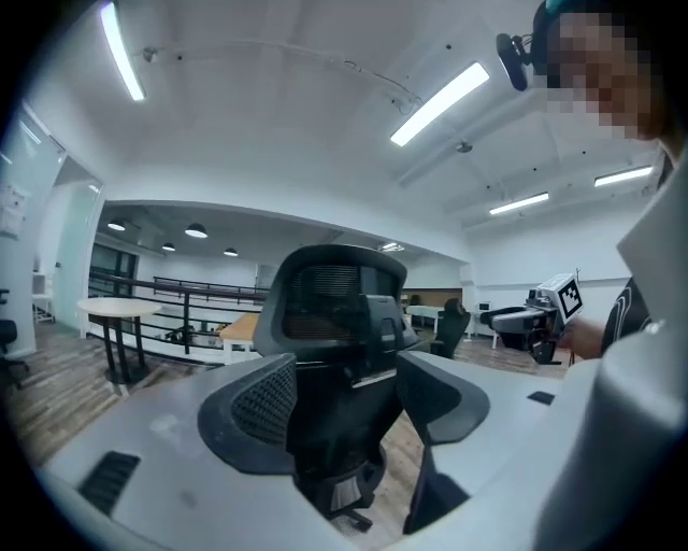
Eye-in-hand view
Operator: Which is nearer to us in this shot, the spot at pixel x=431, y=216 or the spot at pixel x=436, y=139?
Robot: spot at pixel x=436, y=139
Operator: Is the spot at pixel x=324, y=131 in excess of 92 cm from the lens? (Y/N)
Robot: Y
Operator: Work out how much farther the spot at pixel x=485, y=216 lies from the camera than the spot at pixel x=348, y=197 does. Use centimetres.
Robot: 79
